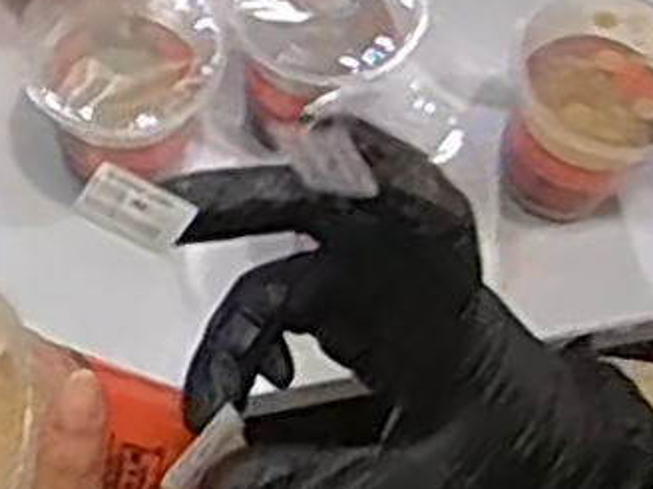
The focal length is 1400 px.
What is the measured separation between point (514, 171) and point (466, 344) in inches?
12.53

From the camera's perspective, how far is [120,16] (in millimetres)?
626

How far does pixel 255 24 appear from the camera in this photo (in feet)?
2.061

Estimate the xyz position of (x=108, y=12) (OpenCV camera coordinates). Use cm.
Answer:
(-9.8, -10.5, 62.5)

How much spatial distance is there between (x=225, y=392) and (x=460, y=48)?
381 millimetres

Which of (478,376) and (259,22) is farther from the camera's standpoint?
(259,22)

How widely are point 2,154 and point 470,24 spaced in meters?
0.257

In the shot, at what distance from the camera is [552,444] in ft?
1.364

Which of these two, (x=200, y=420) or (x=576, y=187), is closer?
(x=200, y=420)

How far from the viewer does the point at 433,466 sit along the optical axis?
0.403m

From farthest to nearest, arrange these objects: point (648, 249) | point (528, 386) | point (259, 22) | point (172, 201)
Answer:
1. point (648, 249)
2. point (259, 22)
3. point (528, 386)
4. point (172, 201)

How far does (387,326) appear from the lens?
1.377ft

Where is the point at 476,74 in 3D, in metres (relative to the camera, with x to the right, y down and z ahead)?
(0.079, -0.090, 0.748)

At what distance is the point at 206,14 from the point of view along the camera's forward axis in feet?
2.034

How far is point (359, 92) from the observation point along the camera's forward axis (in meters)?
0.617

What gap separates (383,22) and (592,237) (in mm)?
161

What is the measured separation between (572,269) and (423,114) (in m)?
0.141

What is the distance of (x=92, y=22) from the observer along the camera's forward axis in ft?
2.050

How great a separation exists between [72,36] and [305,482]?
298 millimetres

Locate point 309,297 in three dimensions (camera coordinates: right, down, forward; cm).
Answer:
(-0.5, 1.6, 42.3)

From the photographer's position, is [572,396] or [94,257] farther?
[94,257]

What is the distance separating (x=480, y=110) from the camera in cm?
74.3

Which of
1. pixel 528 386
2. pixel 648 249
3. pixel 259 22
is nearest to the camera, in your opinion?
pixel 528 386
